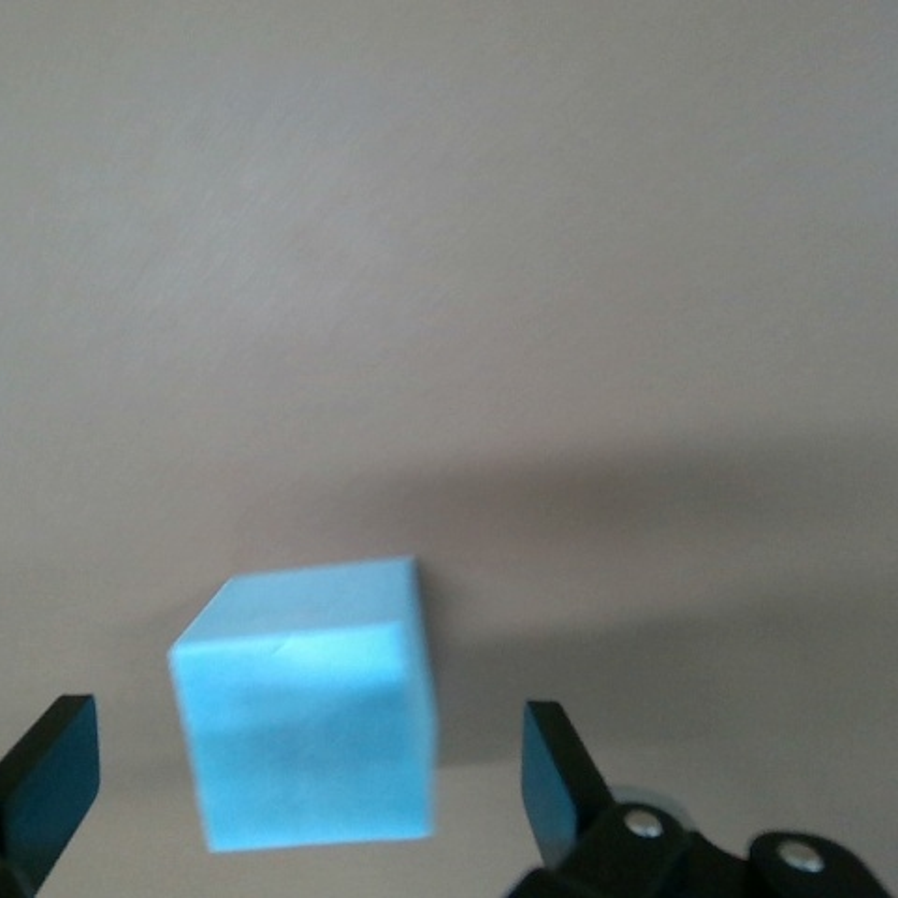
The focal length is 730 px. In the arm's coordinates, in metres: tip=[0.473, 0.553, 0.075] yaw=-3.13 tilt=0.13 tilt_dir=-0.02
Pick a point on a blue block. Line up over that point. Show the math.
Blue block: at (309, 700)
Where the gripper would land: (325, 693)
Error right in the image ≈ -0.003 m
Error up in the image ≈ -0.002 m
Image right, in the arm's axes = (cos(yaw), sin(yaw)) = (cos(-3.13), sin(-3.13)) = (-1.000, -0.012)
Image up, in the arm's axes = (-sin(yaw), cos(yaw)) = (0.012, -1.000)
Move = error right × image right + error up × image up = -0.003 × (-1.000, -0.012) + (-0.002) × (0.012, -1.000) = (0.003, 0.002) m
Goal = tip + move = (0.473, 0.553) + (0.003, 0.002) = (0.476, 0.555) m
Length of the move = √(0.003² + 0.002²) = 0.004 m
Lined up to begin with (within 0.02 m)? 0.004 < 0.02, so yes
